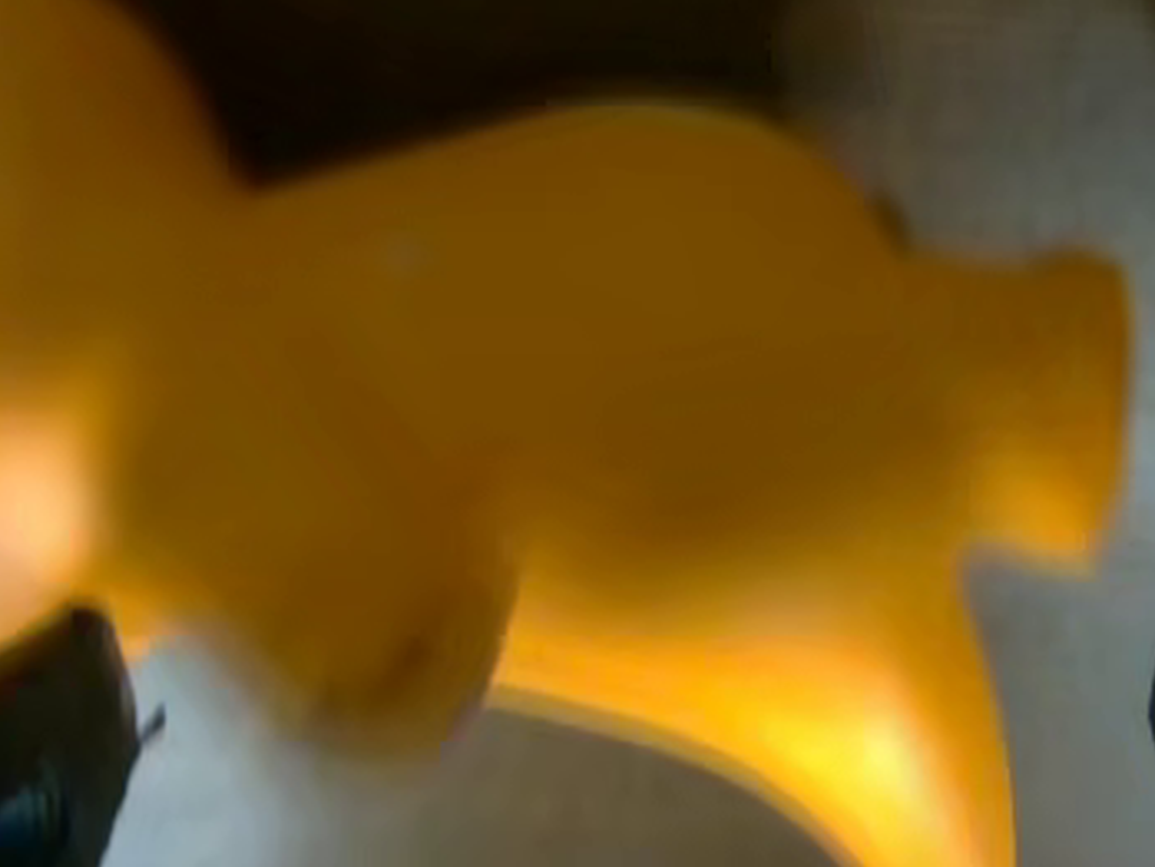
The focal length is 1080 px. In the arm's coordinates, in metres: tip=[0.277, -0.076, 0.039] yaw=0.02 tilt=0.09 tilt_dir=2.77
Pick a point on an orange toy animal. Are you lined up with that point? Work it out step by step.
Orange toy animal: at (524, 405)
Spot straight below the gripper: (649, 658)
Offset right in the picture ≈ -0.013 m
Offset up in the picture ≈ 0.019 m
Picture right, in the arm's axes = (cos(yaw), sin(yaw)) = (cos(0.02), sin(0.02)) = (1.000, 0.020)
Picture up, in the arm's axes = (-sin(yaw), cos(yaw)) = (-0.020, 1.000)
Move = offset right * picture right + offset up * picture up = -0.013 * (1.000, 0.020) + 0.019 * (-0.020, 1.000) = (-0.013, 0.019) m
Target = tip + move = (0.277, -0.076) + (-0.013, 0.019) = (0.264, -0.057) m
Distance to move = sqrt((-0.013)^2 + 0.019^2) = 0.023 m
Lined up (within 0.02 m)? 0.023 >= 0.02, so no
